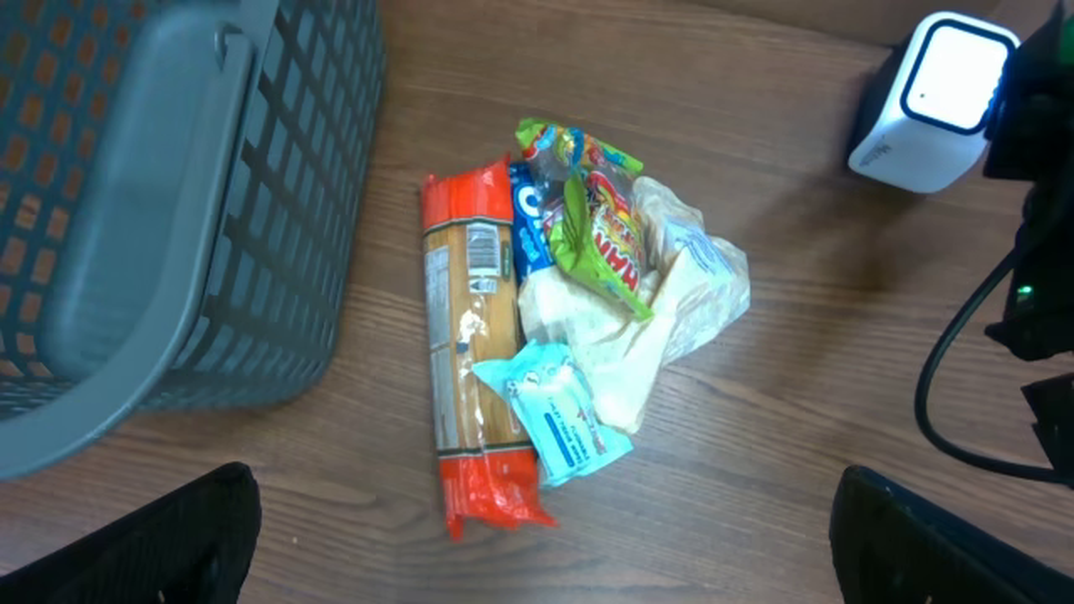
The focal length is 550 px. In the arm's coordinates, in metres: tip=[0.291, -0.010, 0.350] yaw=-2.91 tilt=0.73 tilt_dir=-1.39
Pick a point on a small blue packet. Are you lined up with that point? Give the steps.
Small blue packet: at (539, 380)
Where the gripper would land if lowered straight down: (517, 463)
Error right in the picture ≈ 0.015 m
Error up in the picture ≈ 0.058 m
Picture right, in the arm's axes = (cos(yaw), sin(yaw)) = (cos(-2.91), sin(-2.91)) = (-0.973, -0.230)
Picture up, in the arm's axes = (-sin(yaw), cos(yaw)) = (0.230, -0.973)
Move = error right × picture right + error up × picture up = 0.015 × (-0.973, -0.230) + 0.058 × (0.230, -0.973) = (-0.001, -0.060) m
New position = tip + move = (0.291, -0.010) + (-0.001, -0.060) = (0.290, -0.070) m
Distance to move = √((-0.001)² + (-0.060)²) = 0.060 m
Lined up (within 0.02 m)? 0.060 ≥ 0.02, so no
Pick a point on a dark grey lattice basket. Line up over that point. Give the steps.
Dark grey lattice basket: at (247, 76)
Where the gripper would land if lowered straight down: (517, 463)
Error right in the picture ≈ -0.122 m
Error up in the picture ≈ 0.163 m
Picture right, in the arm's axes = (cos(yaw), sin(yaw)) = (cos(-2.91), sin(-2.91)) = (-0.973, -0.230)
Picture up, in the arm's axes = (-sin(yaw), cos(yaw)) = (0.230, -0.973)
Move = error right × picture right + error up × picture up = -0.122 × (-0.973, -0.230) + 0.163 × (0.230, -0.973) = (0.156, -0.131) m
New position = tip + move = (0.291, -0.010) + (0.156, -0.131) = (0.447, -0.141) m
Distance to move = √(0.156² + (-0.131)²) = 0.204 m
Lined up already (within 0.02 m)? 0.204 ≥ 0.02, so no
